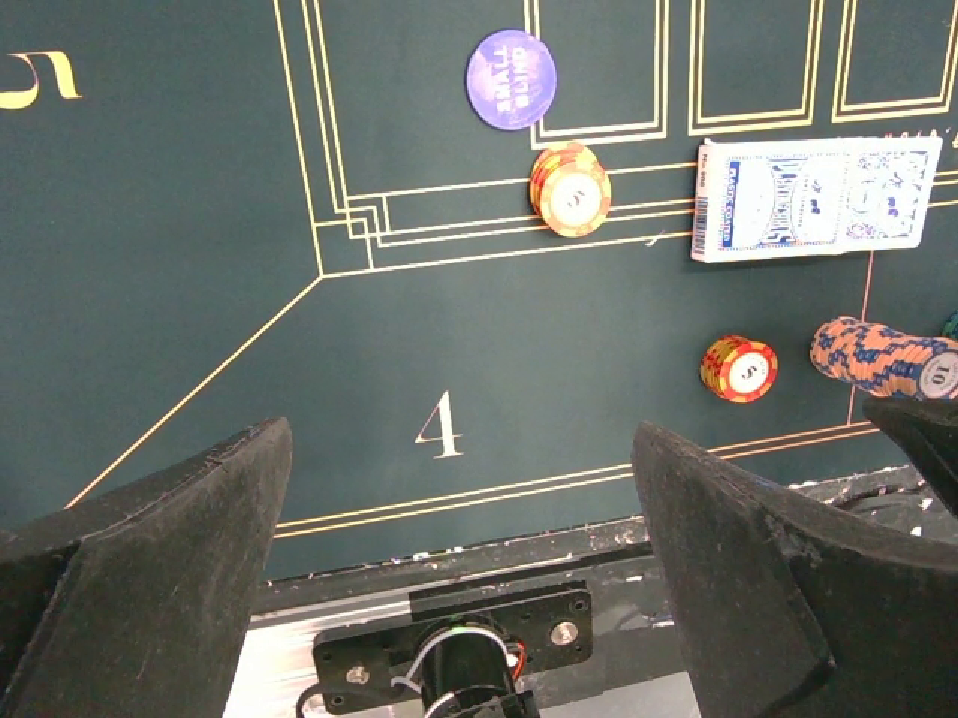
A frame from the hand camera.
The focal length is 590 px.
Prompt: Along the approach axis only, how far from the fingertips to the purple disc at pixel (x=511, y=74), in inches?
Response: For the fingertips to be even with the purple disc at pixel (x=511, y=74), the arm must advance 8.9 in.

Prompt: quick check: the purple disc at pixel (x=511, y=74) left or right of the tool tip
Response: Horizontally, the purple disc at pixel (x=511, y=74) is offset from the gripper to the right.

